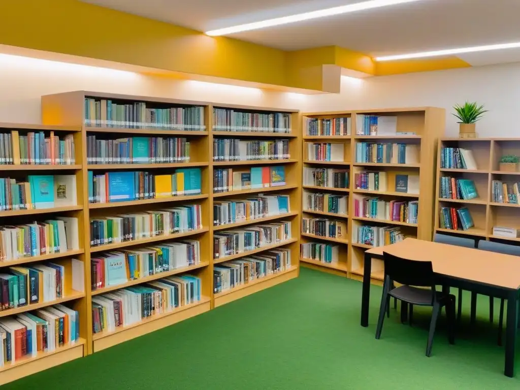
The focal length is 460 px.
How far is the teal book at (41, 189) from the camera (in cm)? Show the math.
Endpoints: (41, 175), (41, 208)
Physical size ~ 27.1 cm
Apparent size = 208 - 175 = 33 px
Depth = focal length * physical size / apparent size = 460 * 27.1 / 33 = 377.8 cm
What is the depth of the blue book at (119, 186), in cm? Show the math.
Endpoints: (121, 171), (121, 201)
Physical size ~ 27.4 cm
Apparent size = 201 - 171 = 30 px
Depth = focal length * physical size / apparent size = 460 * 27.4 / 30 = 420.1 cm
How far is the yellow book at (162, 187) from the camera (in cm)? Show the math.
Endpoints: (163, 174), (163, 197)
Physical size ~ 22.7 cm
Apparent size = 197 - 174 = 23 px
Depth = focal length * physical size / apparent size = 460 * 22.7 / 23 = 454.0 cm
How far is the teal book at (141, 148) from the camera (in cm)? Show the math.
Endpoints: (140, 136), (140, 163)
Physical size ~ 25.2 cm
Apparent size = 163 - 136 = 27 px
Depth = focal length * physical size / apparent size = 460 * 25.2 / 27 = 429.3 cm
